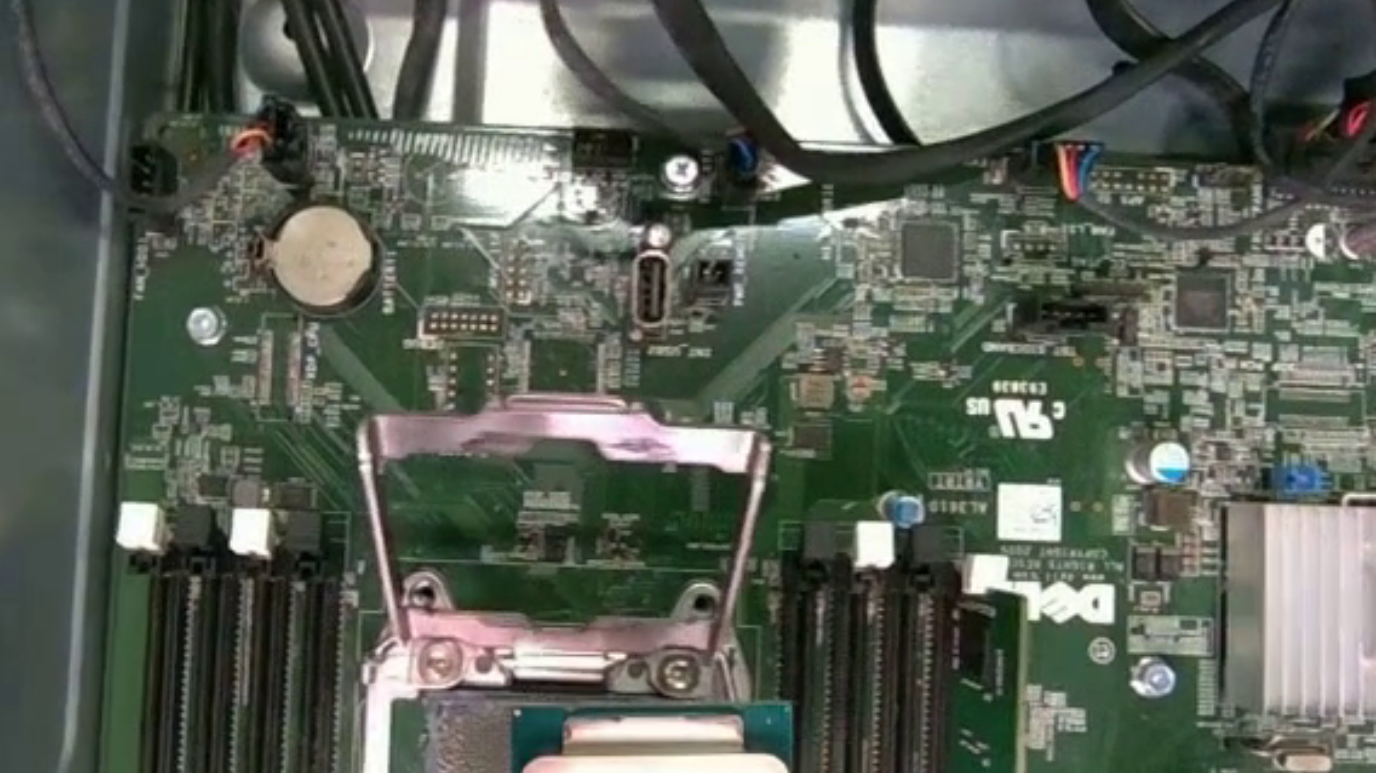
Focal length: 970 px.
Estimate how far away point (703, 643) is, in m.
0.189
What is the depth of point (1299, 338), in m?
0.198
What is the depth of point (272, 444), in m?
0.193
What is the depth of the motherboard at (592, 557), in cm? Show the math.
True span ≈ 23.8 cm
Edge pixels: (119, 557), (1357, 557)
Span in pixels = 1357 - 119 = 1238 px
Depth = focal length × true span / span in pixels = 970 × 23.8 / 1238 = 18.6 cm
